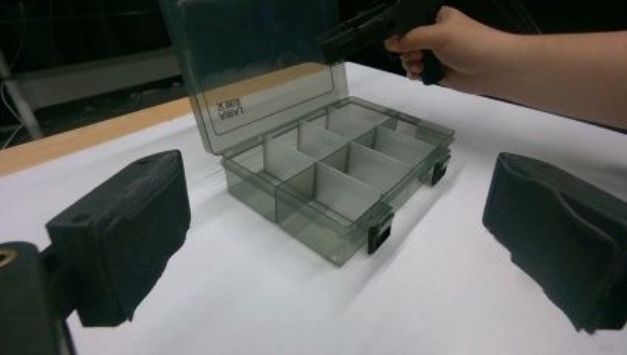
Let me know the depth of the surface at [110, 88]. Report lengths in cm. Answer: 153.2 cm
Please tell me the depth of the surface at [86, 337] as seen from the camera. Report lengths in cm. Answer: 17.9 cm
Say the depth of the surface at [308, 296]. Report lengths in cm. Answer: 20.9 cm
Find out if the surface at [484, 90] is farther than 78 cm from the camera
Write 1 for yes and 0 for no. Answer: 0
